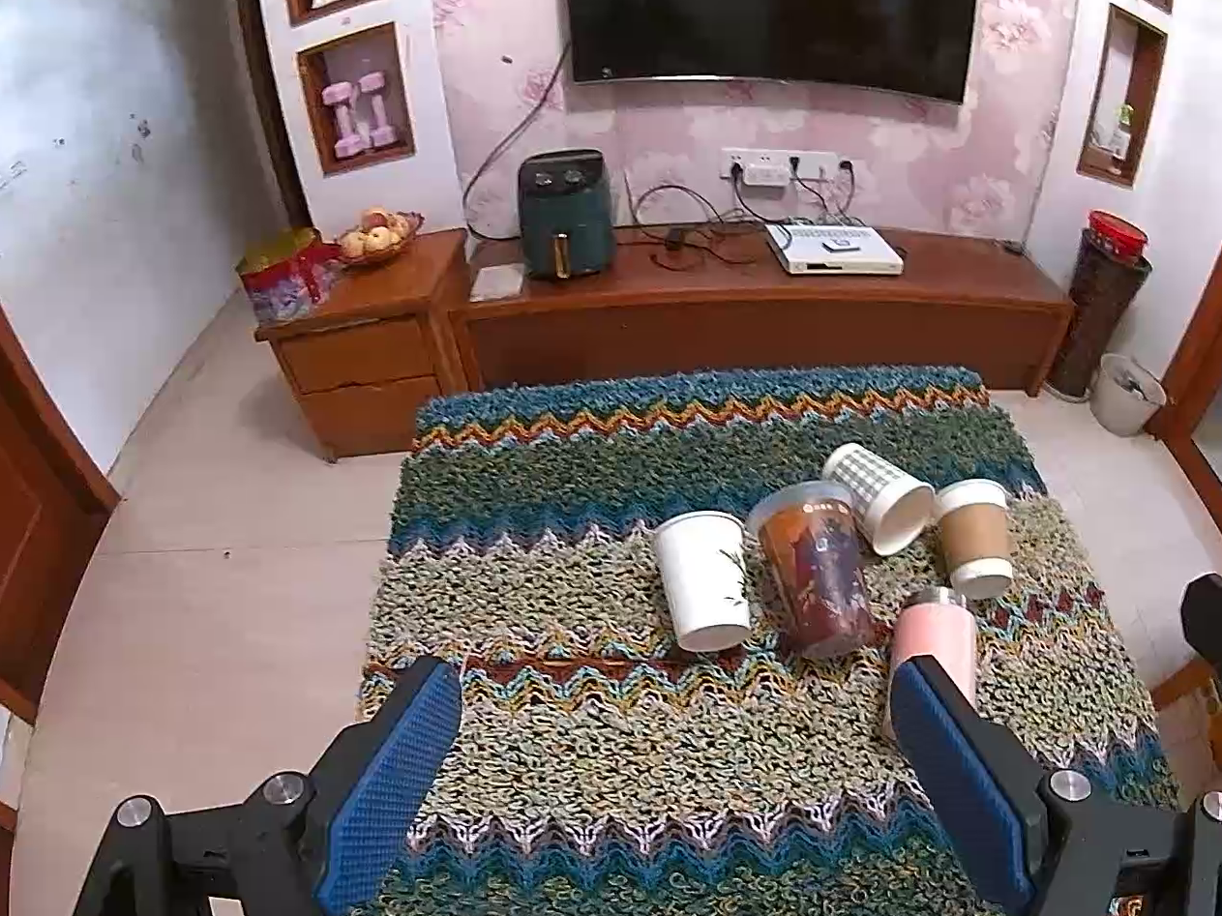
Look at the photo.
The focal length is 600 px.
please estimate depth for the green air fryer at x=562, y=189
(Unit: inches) Looks like 47.6 in.
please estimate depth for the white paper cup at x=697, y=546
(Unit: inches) Looks like 16.6 in.
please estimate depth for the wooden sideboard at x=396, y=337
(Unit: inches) Looks like 48.5 in.
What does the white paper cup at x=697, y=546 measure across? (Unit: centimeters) Maybe 5.7 cm.
